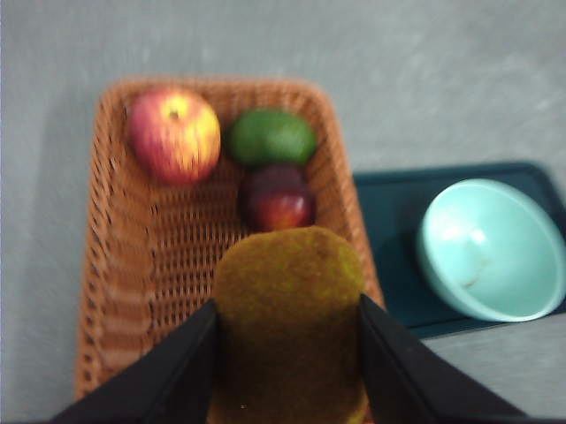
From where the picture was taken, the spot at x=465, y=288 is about 0.369 m away.
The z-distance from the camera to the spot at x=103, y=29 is 0.439 m.
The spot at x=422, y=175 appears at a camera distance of 0.422 m.
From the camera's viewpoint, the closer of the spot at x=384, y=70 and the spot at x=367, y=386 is the spot at x=367, y=386.
